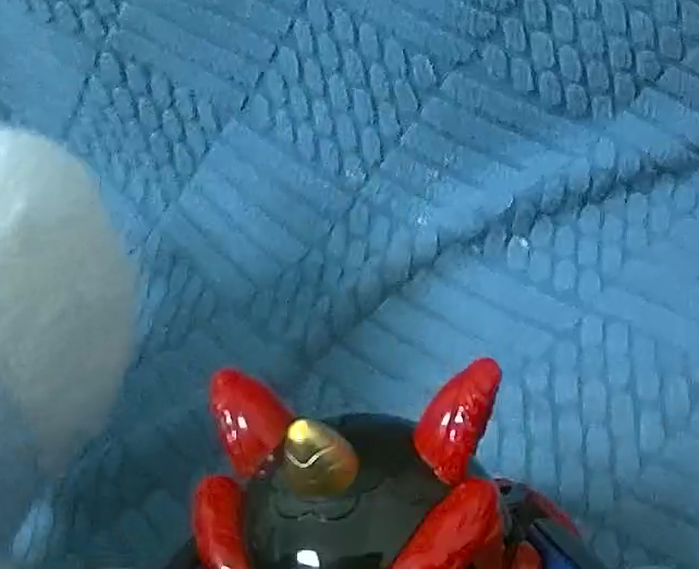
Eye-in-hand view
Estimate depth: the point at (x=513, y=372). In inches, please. Around 9.6 in.
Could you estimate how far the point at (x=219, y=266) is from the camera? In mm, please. Somewhere near 283 mm.
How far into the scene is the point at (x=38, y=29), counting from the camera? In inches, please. 9.6 in, roughly.
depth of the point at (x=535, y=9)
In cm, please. Close to 24.0 cm.
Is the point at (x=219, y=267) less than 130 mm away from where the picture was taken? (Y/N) N
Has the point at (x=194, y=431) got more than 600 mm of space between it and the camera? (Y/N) N
